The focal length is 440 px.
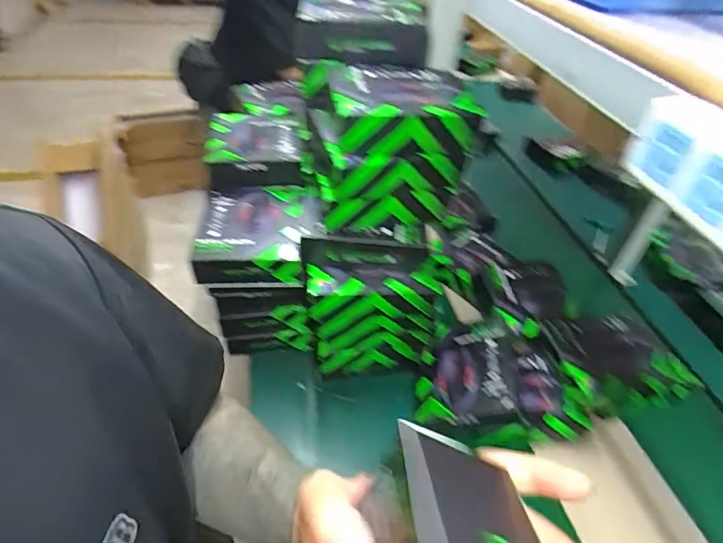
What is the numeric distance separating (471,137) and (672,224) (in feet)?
2.559

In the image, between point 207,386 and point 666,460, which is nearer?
point 207,386

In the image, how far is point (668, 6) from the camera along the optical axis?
15.31 inches

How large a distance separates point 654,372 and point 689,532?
233 mm

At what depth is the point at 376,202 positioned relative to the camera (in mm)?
588

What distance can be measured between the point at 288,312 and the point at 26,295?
0.582 meters

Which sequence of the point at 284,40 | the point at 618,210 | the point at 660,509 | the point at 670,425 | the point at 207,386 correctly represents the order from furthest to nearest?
1. the point at 618,210
2. the point at 284,40
3. the point at 670,425
4. the point at 660,509
5. the point at 207,386

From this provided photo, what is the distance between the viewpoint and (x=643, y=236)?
975 millimetres

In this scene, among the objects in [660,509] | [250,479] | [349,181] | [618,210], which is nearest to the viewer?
[250,479]

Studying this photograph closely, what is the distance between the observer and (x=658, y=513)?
63.1cm

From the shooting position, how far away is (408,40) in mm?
622

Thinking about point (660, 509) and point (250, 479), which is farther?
point (660, 509)

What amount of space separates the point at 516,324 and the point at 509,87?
1314mm

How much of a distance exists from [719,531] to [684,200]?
931mm

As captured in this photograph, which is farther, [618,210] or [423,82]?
[618,210]

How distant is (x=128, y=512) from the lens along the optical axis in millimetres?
220

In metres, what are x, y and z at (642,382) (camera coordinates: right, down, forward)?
(0.472, 0.187, 0.736)

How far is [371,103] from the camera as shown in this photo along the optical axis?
53.3 centimetres

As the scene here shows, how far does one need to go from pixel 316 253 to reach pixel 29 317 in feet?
1.432

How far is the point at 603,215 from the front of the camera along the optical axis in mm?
1209

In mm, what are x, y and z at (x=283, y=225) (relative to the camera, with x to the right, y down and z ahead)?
(-120, -71, 676)

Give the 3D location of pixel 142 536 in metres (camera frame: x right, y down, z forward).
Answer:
(-0.114, 0.138, 0.229)

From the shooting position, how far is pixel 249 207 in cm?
70.4
